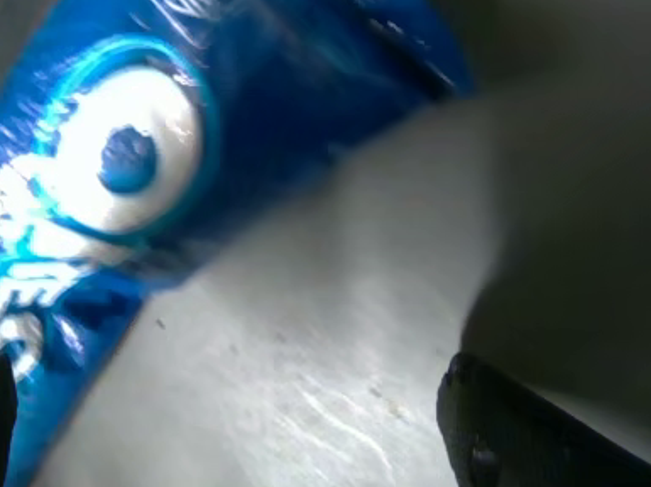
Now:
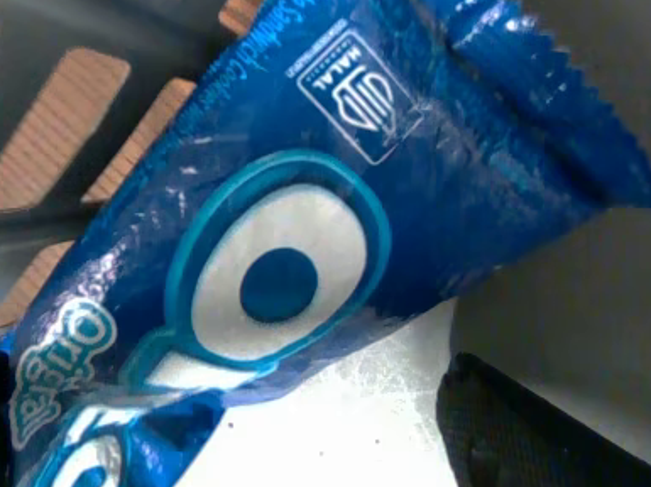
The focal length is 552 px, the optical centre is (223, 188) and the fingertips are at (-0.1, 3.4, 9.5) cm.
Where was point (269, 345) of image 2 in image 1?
[131, 218]
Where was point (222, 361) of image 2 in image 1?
[94, 233]
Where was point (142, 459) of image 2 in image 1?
[62, 337]
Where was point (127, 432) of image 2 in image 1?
[49, 313]
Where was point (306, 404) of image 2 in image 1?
[225, 300]
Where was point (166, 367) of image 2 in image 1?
[48, 238]
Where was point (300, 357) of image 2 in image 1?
[163, 233]
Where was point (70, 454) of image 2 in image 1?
out of view
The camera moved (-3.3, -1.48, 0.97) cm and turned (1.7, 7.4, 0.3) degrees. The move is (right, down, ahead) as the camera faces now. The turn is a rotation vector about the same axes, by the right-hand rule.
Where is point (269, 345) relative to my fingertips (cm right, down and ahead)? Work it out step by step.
In image 1: (131, 218)
Lens distortion: small
Without the rotation = (131, 218) rotated by (-1.7, -7.4, -0.3) degrees = (56, 236)
Shift in x = 56 - 269 = -213 px
Pixels from centre = 56 - 223 = -167 px
Depth = (focal length * move right - pixels from centre * move ahead) / shift = (552 * (-3.3) - (-167) * 0.97) / (-213) = (-1821.6 - (-161.99)) / (-213) = -1659.61 / (-213) = 7.8 cm
Right of the camera = (x - centre x) * depth / focal length = (269 - 223) * 7.8 / 552 = 0.7 cm
Down from the camera = (y - centre y) * depth / focal length = (345 - 188) * 7.8 / 552 = 2.2 cm
Offset = (right, down, depth) - fingertips = (0.7, 2.2, 7.8) - (-0.1, 3.4, 9.5) = (0.8, -1.2, -1.7) cm
Would the fingertips close on that exact spot? maybe
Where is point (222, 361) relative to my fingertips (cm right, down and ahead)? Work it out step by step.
In image 1: (94, 233)
Lens distortion: small
Without the rotation = (94, 233) rotated by (-1.7, -7.4, -0.3) degrees = (16, 253)
Shift in x = 16 - 222 = -206 px
Pixels from centre = 16 - 223 = -207 px
Depth = (focal length * move right - pixels from centre * move ahead) / shift = (552 * (-3.3) - (-207) * 0.97) / (-206) = (-1821.6 - (-200.79)) / (-206) = -1620.81 / (-206) = 7.9 cm
Right of the camera = (x - centre x) * depth / focal length = (222 - 223) * 7.9 / 552 = 0.0 cm
Down from the camera = (y - centre y) * depth / focal length = (361 - 188) * 7.9 / 552 = 2.5 cm
Offset = (right, down, depth) - fingertips = (0.0, 2.5, 7.9) - (-0.1, 3.4, 9.5) = (0.1, -0.9, -1.6) cm
Would the fingertips close on that exact spot? maybe
